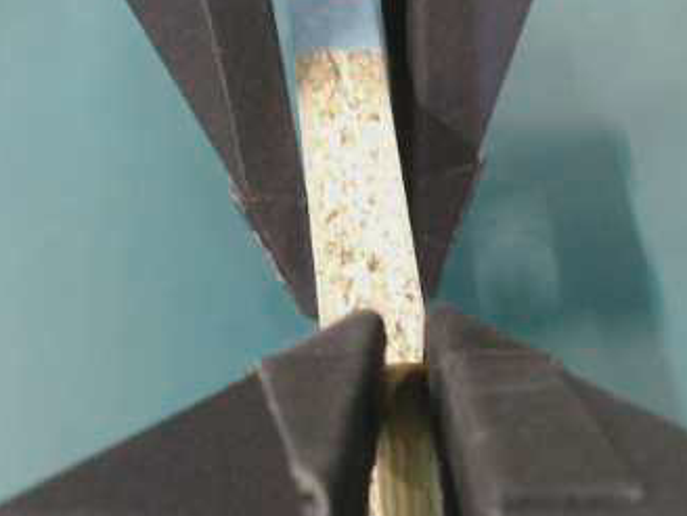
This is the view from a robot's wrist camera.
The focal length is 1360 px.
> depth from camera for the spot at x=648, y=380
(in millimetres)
Around 276 mm.
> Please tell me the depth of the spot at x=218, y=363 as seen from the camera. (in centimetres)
30.0 cm.
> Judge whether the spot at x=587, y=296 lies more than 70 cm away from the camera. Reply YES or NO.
NO
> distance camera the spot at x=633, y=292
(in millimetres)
Estimated at 292 mm.
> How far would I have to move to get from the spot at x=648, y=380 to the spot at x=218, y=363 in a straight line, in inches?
Somewhere around 3.7 in.
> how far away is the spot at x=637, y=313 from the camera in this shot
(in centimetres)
28.8 cm from the camera.
